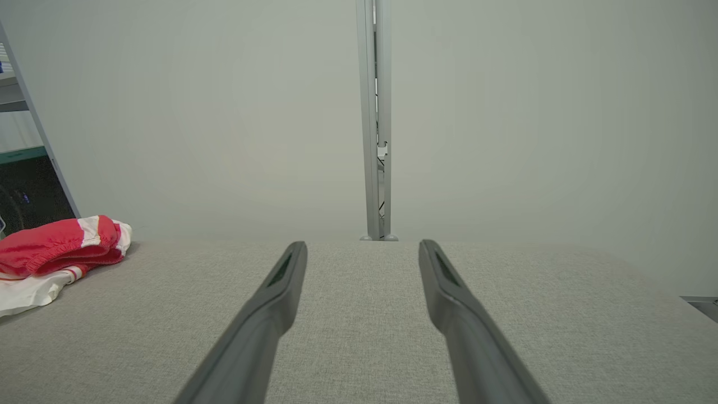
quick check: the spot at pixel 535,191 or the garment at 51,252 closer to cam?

It looks like the garment at 51,252 is nearer.

